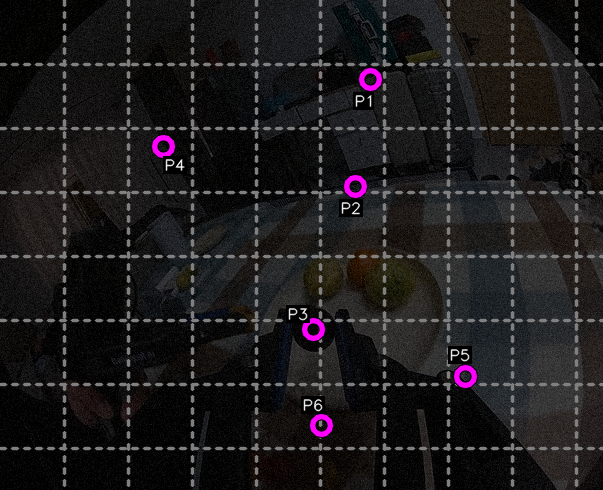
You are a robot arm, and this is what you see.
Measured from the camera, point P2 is 171.2 cm away.
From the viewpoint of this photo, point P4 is 227.7 cm away.
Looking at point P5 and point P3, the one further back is point P5.
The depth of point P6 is 16.6 cm.
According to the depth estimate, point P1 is 115.4 cm from the camera.
